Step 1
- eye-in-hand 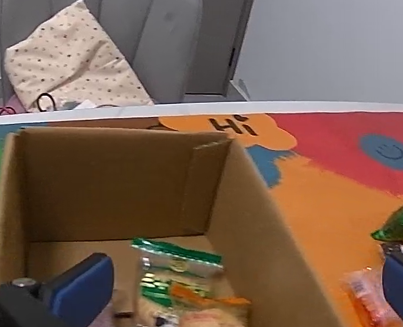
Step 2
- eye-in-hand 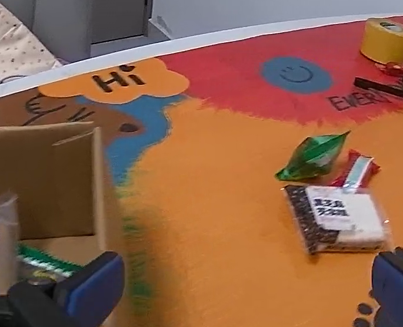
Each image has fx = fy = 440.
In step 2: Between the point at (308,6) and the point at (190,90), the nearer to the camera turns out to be the point at (190,90).
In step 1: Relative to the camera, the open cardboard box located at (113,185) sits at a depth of 30 cm.
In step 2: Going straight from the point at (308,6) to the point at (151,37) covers 107 cm.
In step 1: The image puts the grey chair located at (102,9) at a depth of 99 cm.
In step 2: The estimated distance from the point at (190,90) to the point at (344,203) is 23 cm.
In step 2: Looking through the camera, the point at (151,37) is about 212 cm away.
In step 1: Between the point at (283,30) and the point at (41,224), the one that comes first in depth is the point at (41,224).
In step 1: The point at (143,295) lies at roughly 26 cm from the camera.
